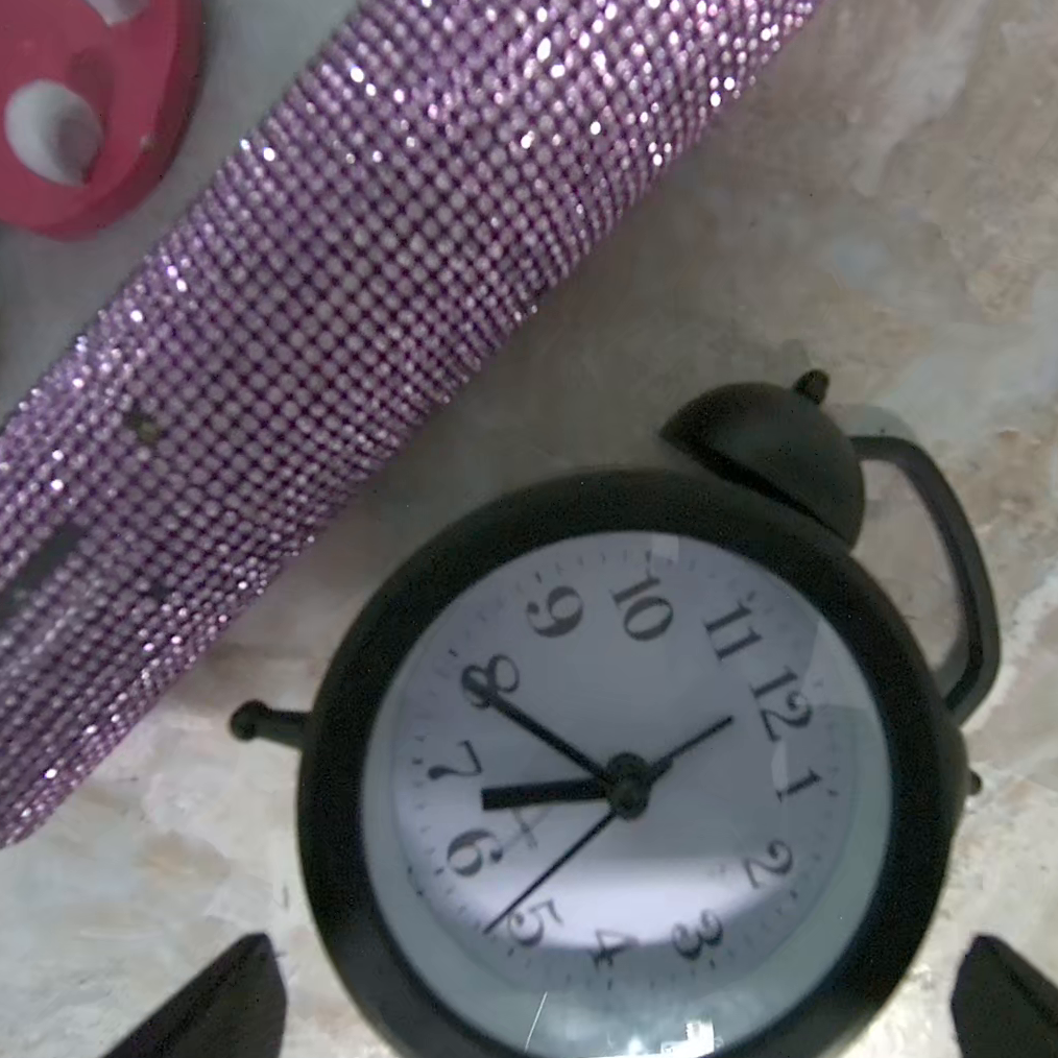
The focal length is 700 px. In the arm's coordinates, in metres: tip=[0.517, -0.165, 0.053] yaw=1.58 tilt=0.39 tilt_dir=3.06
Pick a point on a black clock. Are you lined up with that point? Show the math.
Black clock: at (627, 776)
Spot straight below the gripper: (617, 938)
Offset right in the picture: about 0.001 m
Offset up in the picture: about 0.022 m
Picture right, in the arm's axes = (cos(yaw), sin(yaw)) = (cos(1.58), sin(1.58)) = (-0.009, 1.000)
Picture up, in the arm's axes = (-sin(yaw), cos(yaw)) = (-1.000, -0.009)
Move = offset right * picture right + offset up * picture up = 0.001 * (-0.009, 1.000) + 0.022 * (-1.000, -0.009) = (-0.022, 0.001) m
Target = tip + move = (0.517, -0.165) + (-0.022, 0.001) = (0.495, -0.164) m
Length of the move = sqrt((-0.022)^2 + 0.001^2) = 0.022 m
Lined up (within 0.02 m)? 0.022 >= 0.02, so no
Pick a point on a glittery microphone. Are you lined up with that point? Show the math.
Glittery microphone: at (301, 356)
Spot straight below the gripper: (617, 938)
Offset right in the picture: about -0.042 m
Offset up in the picture: about 0.075 m
Picture right, in the arm's axes = (cos(yaw), sin(yaw)) = (cos(1.58), sin(1.58)) = (-0.009, 1.000)
Picture up, in the arm's axes = (-sin(yaw), cos(yaw)) = (-1.000, -0.009)
Move = offset right * picture right + offset up * picture up = -0.042 * (-0.009, 1.000) + 0.075 * (-1.000, -0.009) = (-0.075, -0.043) m
Target = tip + move = (0.517, -0.165) + (-0.075, -0.043) = (0.442, -0.208) m
Length of the move = sqrt((-0.075)^2 + (-0.043)^2) = 0.086 m
Lined up (within 0.02 m)? 0.086 >= 0.02, so no
